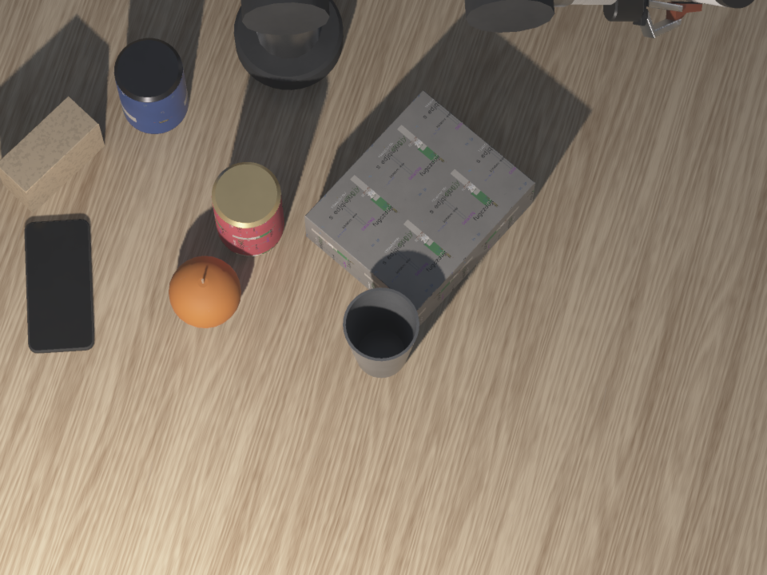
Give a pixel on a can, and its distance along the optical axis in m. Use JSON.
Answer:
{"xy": [151, 85], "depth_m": 3.291}

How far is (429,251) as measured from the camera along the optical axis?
10.745 ft

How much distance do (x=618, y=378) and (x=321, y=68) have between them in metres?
0.47

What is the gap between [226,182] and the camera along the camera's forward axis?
128.30 inches

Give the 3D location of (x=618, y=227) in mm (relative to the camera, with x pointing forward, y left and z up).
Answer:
(3359, -258, 66)

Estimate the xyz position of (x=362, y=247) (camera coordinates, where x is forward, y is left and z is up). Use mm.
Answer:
(3277, 23, 43)

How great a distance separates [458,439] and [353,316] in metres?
0.18

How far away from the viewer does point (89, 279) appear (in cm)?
333.5

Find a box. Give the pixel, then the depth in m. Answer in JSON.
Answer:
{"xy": [419, 206], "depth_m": 3.290}

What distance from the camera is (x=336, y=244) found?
10.771ft

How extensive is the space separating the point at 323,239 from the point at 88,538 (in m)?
0.41

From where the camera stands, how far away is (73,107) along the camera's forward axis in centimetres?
332.3

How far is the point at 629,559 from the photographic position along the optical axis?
3253 mm

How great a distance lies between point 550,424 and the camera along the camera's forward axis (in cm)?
329.5

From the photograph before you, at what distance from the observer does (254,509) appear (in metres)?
3.27

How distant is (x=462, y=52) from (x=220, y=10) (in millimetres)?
275
